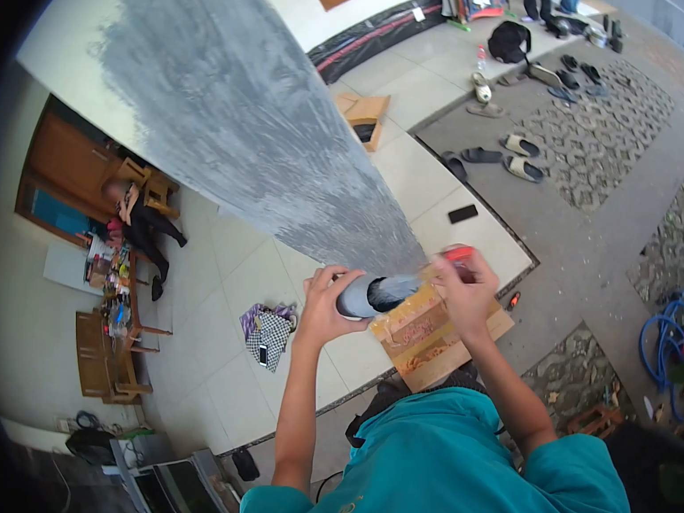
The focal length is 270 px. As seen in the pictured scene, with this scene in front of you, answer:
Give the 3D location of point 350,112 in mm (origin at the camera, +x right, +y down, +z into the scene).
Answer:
(32, -1027, 1762)

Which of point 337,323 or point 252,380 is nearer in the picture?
point 337,323

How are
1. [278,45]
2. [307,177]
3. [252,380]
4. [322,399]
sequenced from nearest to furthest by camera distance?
[278,45], [307,177], [322,399], [252,380]

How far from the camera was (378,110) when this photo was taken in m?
1.696

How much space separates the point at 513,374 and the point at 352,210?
18.21 inches

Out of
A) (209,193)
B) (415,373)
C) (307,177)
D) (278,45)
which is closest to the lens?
(278,45)

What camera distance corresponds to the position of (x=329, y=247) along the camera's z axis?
26.96 inches

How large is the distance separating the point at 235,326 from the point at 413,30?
2953 mm

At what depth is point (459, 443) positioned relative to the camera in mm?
275

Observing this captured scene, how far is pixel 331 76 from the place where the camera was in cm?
212.2

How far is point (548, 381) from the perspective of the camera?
3.129ft

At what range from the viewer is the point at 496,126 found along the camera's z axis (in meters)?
1.391

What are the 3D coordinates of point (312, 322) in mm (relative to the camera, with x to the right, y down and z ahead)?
(-47, 100, 410)

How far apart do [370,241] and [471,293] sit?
1.534 feet

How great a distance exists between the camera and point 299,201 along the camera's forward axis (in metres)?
0.517

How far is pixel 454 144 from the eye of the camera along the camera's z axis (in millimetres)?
1475

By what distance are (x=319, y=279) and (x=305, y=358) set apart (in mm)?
131

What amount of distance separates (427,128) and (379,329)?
1.318m

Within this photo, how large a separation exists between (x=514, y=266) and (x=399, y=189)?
2.528 ft

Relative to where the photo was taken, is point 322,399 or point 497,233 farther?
point 322,399

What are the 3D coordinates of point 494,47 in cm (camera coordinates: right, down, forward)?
(104.6, -157.3, 132.3)

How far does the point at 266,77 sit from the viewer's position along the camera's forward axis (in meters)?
0.296
